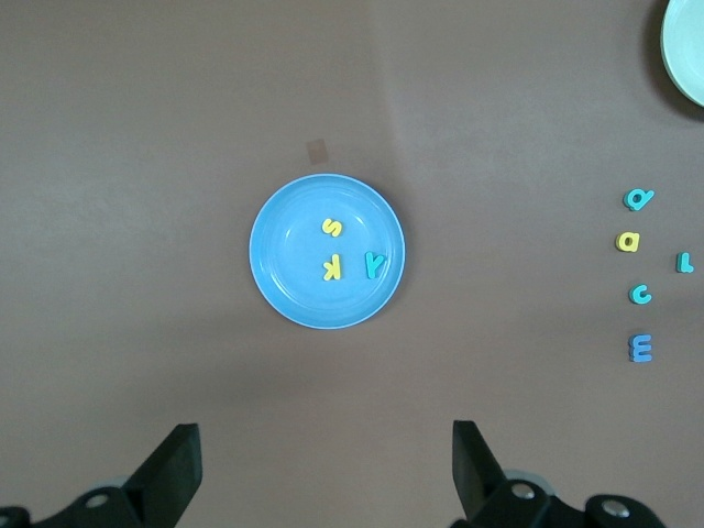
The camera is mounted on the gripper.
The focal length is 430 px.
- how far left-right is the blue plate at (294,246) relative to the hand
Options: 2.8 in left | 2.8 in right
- 2.8 in left
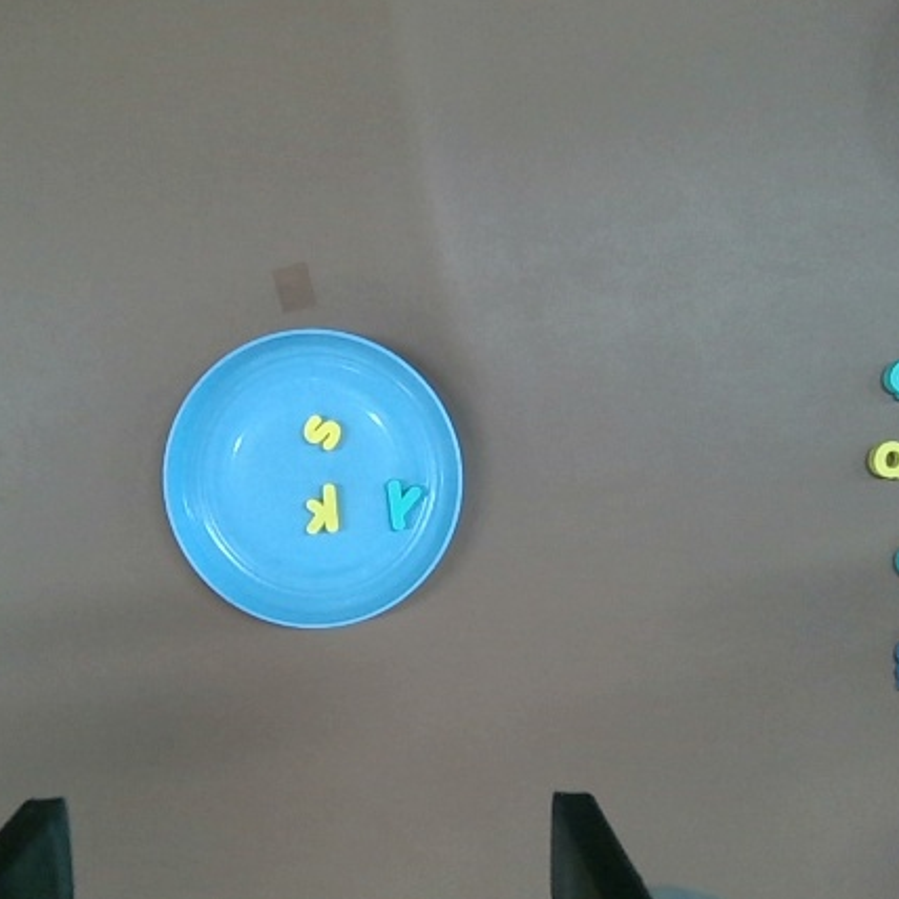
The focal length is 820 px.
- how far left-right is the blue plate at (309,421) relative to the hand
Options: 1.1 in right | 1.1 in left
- 1.1 in left
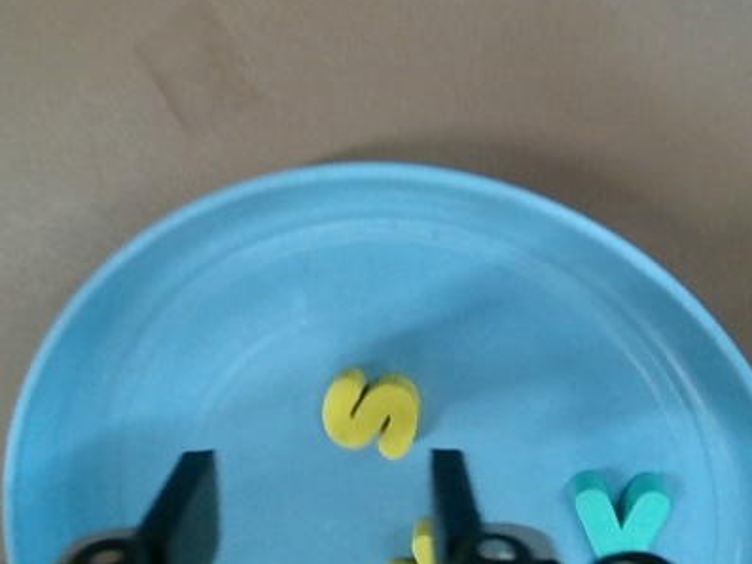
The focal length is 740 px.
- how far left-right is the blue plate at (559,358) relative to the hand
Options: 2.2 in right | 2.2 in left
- 2.2 in right
